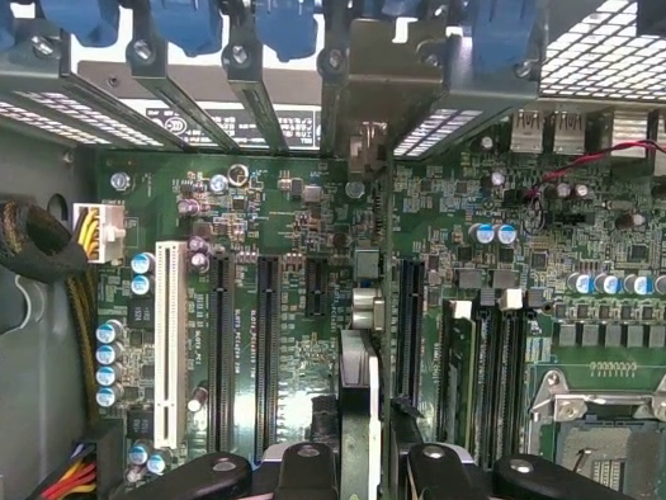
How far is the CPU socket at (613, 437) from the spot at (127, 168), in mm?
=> Roughly 247 mm in a straight line.
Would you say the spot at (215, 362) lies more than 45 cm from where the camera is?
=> No.
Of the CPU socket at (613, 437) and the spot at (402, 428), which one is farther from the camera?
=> That's the CPU socket at (613, 437).
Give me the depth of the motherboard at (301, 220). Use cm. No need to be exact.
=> 22 cm from the camera.
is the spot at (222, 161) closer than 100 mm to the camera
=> No.
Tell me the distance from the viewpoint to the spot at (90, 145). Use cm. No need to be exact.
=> It's about 20 cm away.
